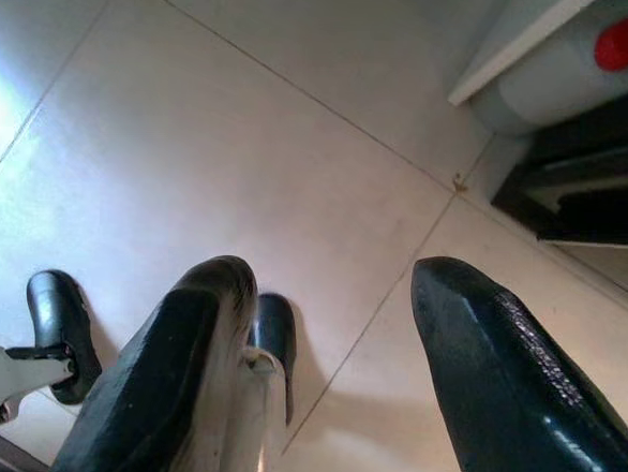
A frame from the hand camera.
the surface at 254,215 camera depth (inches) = 25.1
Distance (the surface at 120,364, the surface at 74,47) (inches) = 28.2
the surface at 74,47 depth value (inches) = 24.6
